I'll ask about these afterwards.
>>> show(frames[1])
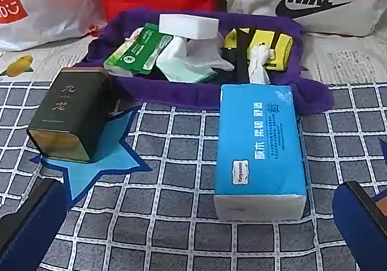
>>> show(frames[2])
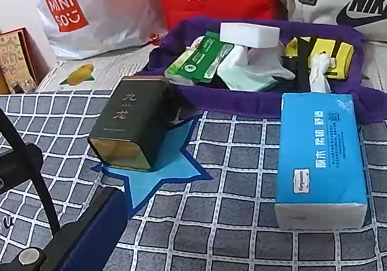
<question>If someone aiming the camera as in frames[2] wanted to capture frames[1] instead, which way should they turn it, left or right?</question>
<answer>right</answer>
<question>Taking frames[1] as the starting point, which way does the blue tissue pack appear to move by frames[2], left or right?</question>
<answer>right</answer>
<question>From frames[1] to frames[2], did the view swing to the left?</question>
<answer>yes</answer>
